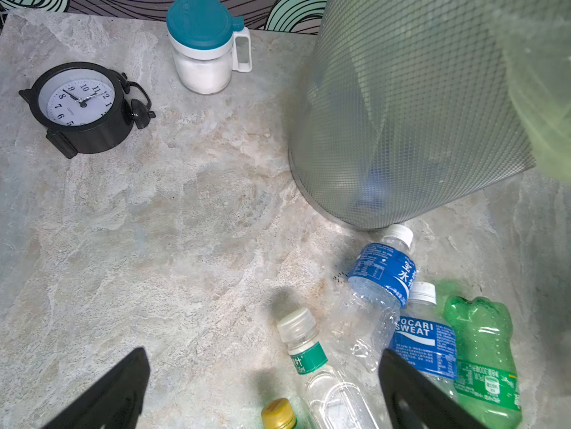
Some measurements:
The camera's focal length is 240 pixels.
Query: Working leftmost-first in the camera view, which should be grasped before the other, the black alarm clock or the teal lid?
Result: The black alarm clock.
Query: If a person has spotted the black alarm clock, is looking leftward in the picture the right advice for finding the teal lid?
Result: No.
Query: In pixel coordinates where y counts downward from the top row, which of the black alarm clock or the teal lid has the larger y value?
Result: The black alarm clock.
